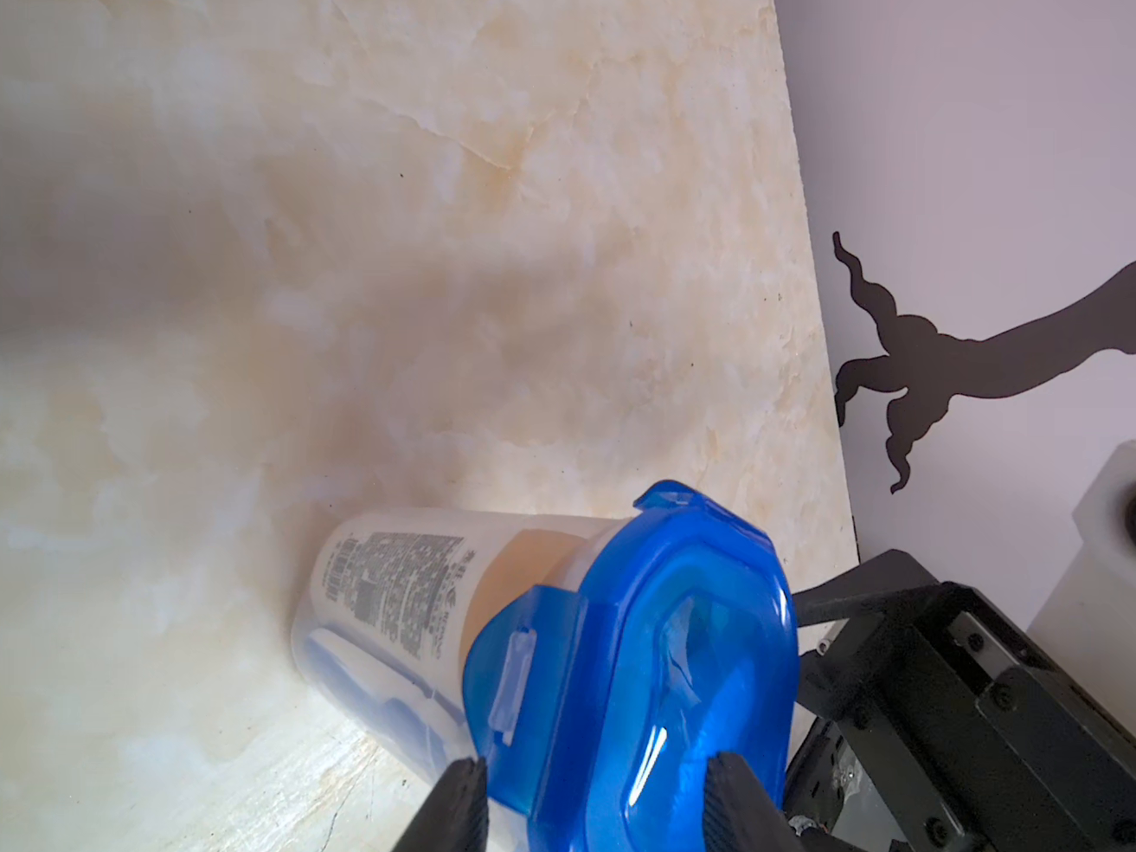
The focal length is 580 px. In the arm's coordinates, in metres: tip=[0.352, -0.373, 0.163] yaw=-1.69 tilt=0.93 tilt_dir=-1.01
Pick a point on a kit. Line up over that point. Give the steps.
Kit: pixel (383, 584)
Spot straight below the gripper: (584, 788)
Gap right in the image ≈ 0.005 m (measured parallel to the ground, though from here the point appears left of the landing spot)
Gap up in the image ≈ 0.024 m
Image right, in the arm's axes = (cos(yaw), sin(yaw)) = (cos(-1.69), sin(-1.69)) = (-0.119, -0.993)
Image up, in the arm's axes = (-sin(yaw), cos(yaw)) = (0.993, -0.119)
Move = gap right * image right + gap up * image up = 0.005 * (-0.119, -0.993) + 0.024 * (0.993, -0.119) = (0.023, -0.008) m
Target = tip + move = (0.352, -0.373) + (0.023, -0.008) = (0.375, -0.381) m
Length of the move = sqrt(0.023^2 + (-0.008)^2) = 0.024 m
Already lined up (within 0.02 m)? 0.024 >= 0.02, so no
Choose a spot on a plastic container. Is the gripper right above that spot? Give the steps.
Plastic container: pixel (383, 693)
Spot straight below the gripper: (584, 788)
Gap right in the image ≈ 0.002 m
Gap up in the image ≈ -0.001 m
Image right, in the arm's axes = (cos(yaw), sin(yaw)) = (cos(-1.69), sin(-1.69)) = (-0.119, -0.993)
Image up, in the arm's axes = (-sin(yaw), cos(yaw)) = (0.993, -0.119)
Move = gap right * image right + gap up * image up = 0.002 * (-0.119, -0.993) + (-0.001) * (0.993, -0.119) = (-0.001, -0.002) m
Target = tip + move = (0.352, -0.373) + (-0.001, -0.002) = (0.351, -0.375) m
Length of the move = sqrt((-0.001)^2 + (-0.002)^2) = 0.002 m
Lined up (within 0.02 m)? 0.002 < 0.02, so yes
